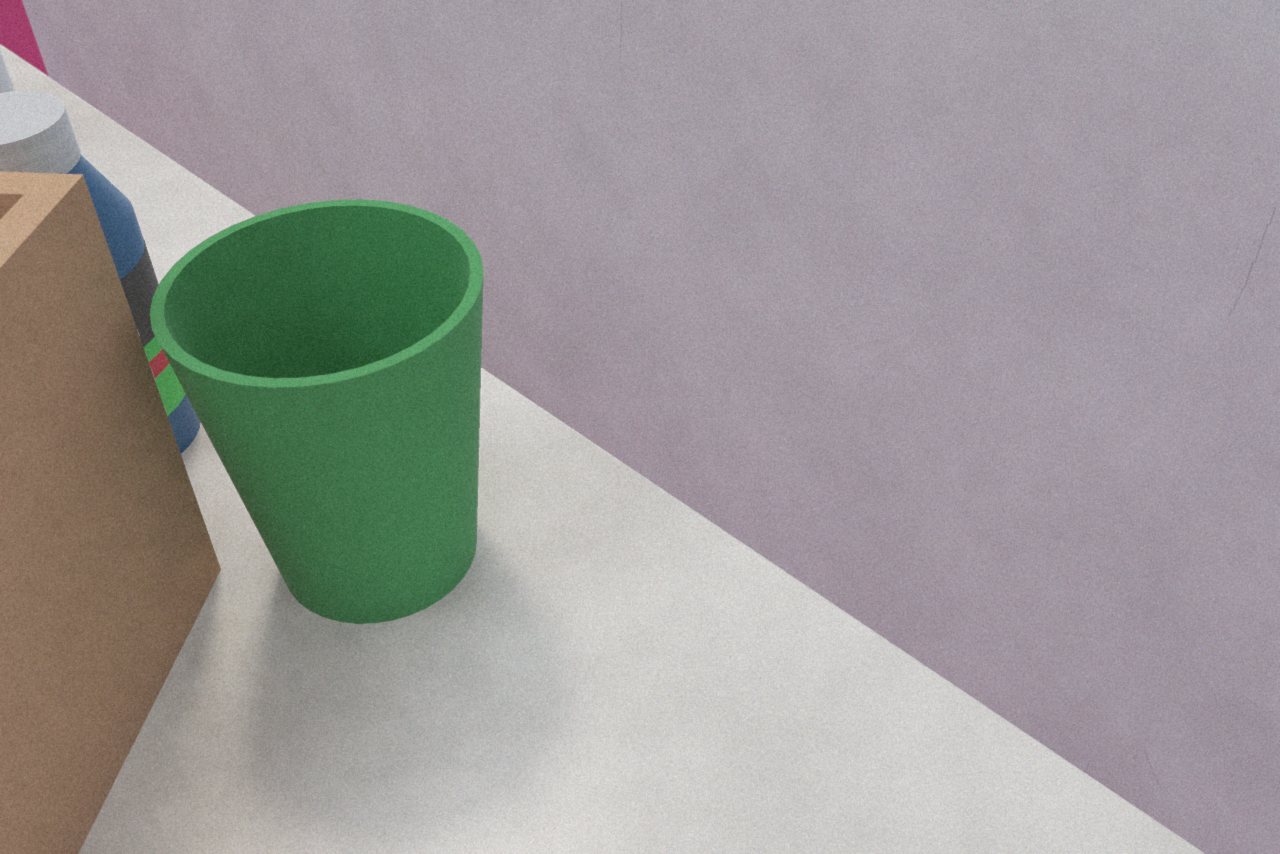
sensor-to-cup at (x=347, y=441) distance:
28.0 cm.
which farther the point at (x=48, y=283) vs the point at (x=851, y=252):
The point at (x=851, y=252).
range to the point at (x=392, y=583):
32.1 cm.
